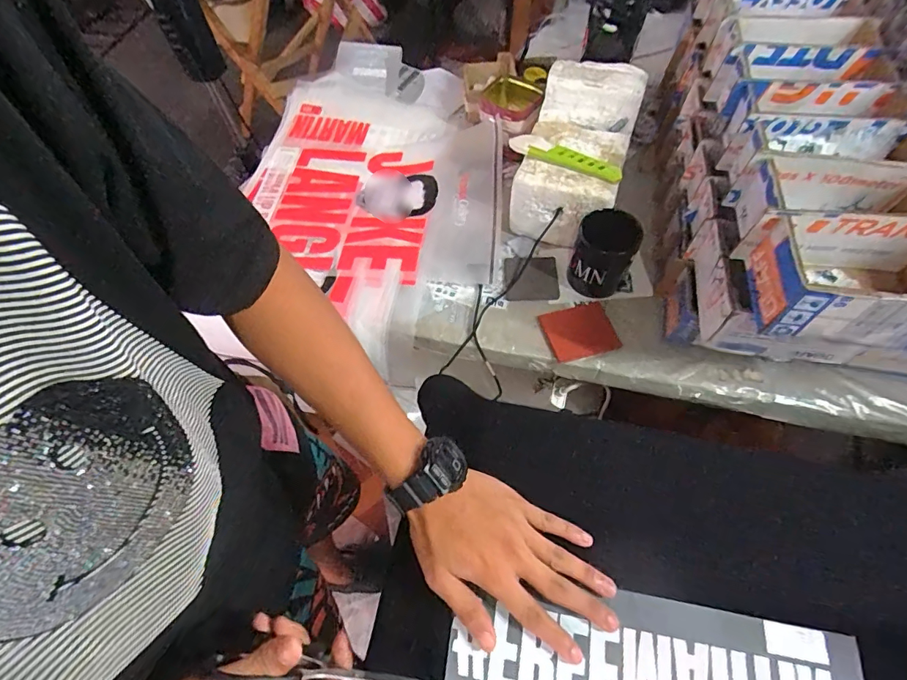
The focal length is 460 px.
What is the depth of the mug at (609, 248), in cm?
62.1
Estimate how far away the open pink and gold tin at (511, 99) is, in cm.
77.6
